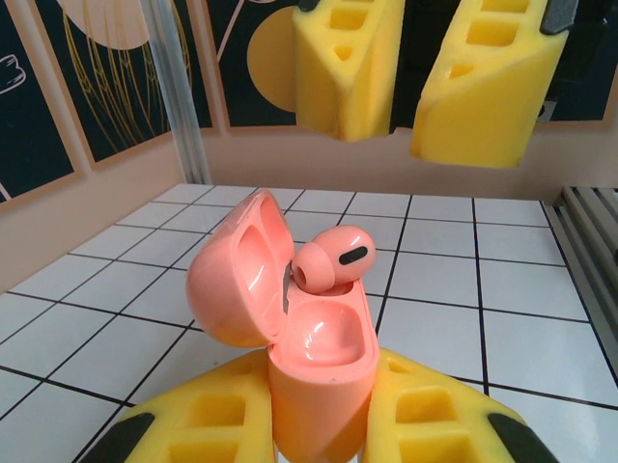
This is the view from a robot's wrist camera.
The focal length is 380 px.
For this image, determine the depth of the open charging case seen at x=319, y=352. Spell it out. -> seventy-six millimetres
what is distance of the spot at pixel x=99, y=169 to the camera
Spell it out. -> six hundred forty-seven millimetres
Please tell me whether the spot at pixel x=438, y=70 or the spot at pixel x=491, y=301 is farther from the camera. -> the spot at pixel x=491, y=301
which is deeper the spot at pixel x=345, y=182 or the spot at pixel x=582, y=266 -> the spot at pixel x=345, y=182
